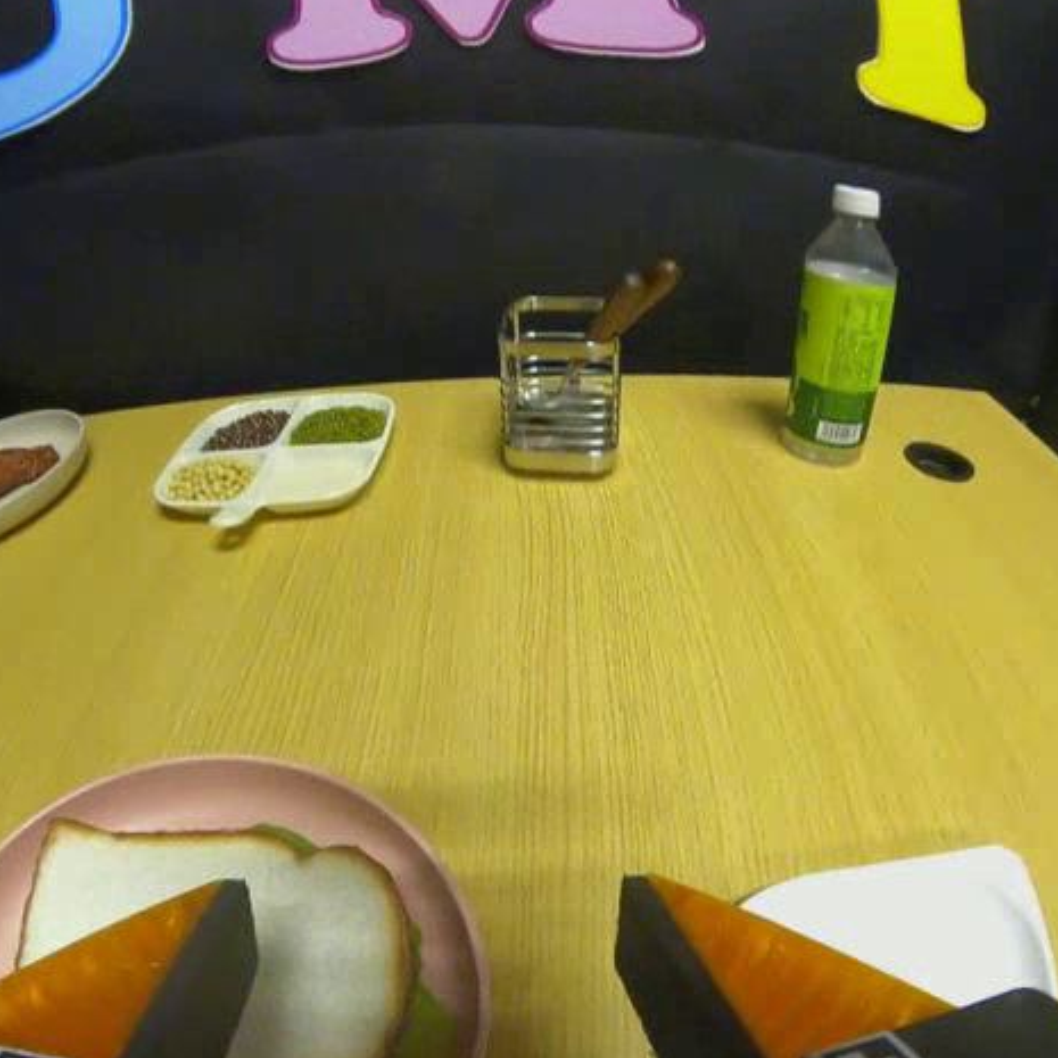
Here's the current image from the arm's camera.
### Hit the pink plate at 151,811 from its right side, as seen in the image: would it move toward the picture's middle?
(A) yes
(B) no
(B)

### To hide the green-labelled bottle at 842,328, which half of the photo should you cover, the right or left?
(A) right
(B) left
(A)

